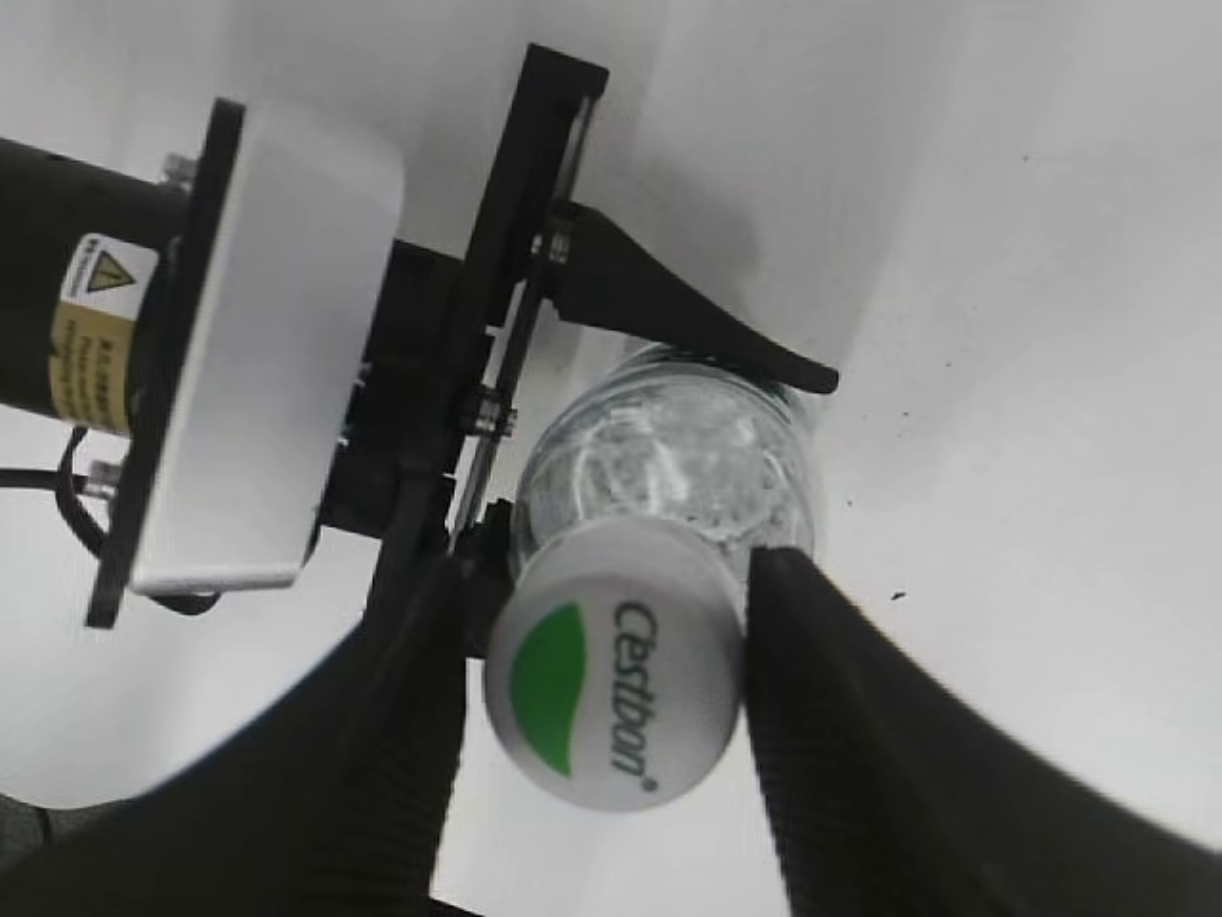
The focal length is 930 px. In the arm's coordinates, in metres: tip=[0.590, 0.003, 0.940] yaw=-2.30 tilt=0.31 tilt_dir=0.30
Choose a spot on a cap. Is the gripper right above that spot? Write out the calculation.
Cap: pixel (611, 692)
Spot straight below the gripper: (606, 620)
Error right in the image ~ 0.004 m
Error up in the image ~ -0.002 m
Image right, in the arm's axes = (cos(yaw), sin(yaw)) = (cos(-2.30), sin(-2.30)) = (-0.666, -0.746)
Image up, in the arm's axes = (-sin(yaw), cos(yaw)) = (0.746, -0.666)
Move = error right * image right + error up * image up = 0.004 * (-0.666, -0.746) + (-0.002) * (0.746, -0.666) = (-0.004, -0.002) m
Target = tip + move = (0.590, 0.003) + (-0.004, -0.002) = (0.586, 0.001) m
Length of the move = sqrt((-0.004)**2 + (-0.002)**2) = 0.004 m
Lined up (within 0.02 m)? 0.004 < 0.02, so yes
